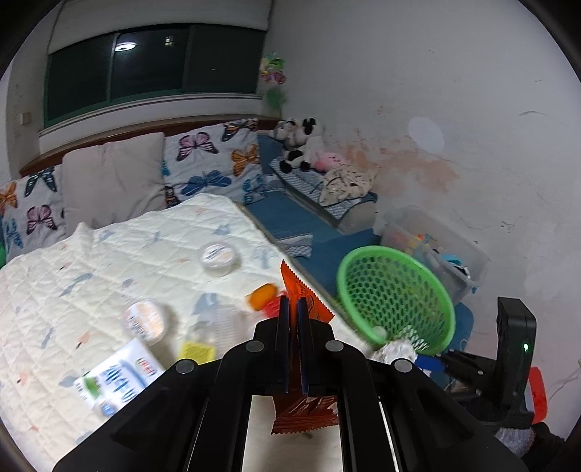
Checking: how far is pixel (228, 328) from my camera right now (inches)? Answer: 9.0 in or so.
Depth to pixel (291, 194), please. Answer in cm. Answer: 139.2 cm or so.
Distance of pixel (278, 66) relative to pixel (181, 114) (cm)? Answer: ~89.5 cm
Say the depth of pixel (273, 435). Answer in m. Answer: It's 0.177 m away.
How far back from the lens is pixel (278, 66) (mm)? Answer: It's roughly 1063 mm from the lens.
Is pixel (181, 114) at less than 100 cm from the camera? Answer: no
